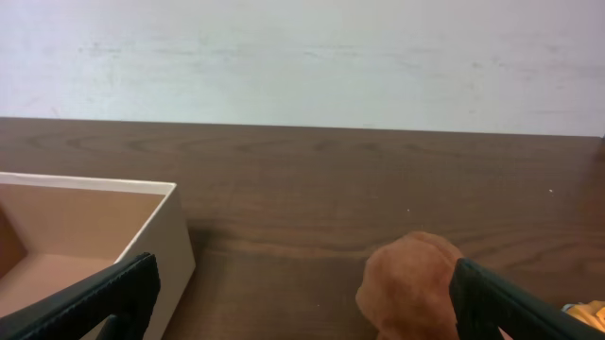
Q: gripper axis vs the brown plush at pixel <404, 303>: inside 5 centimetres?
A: No.
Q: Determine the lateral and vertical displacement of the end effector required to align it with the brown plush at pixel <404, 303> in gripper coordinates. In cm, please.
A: 7.1 centimetres right and 9.9 centimetres down.
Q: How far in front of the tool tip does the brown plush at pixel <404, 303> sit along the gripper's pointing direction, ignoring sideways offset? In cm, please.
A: Roughly 8.0 centimetres.
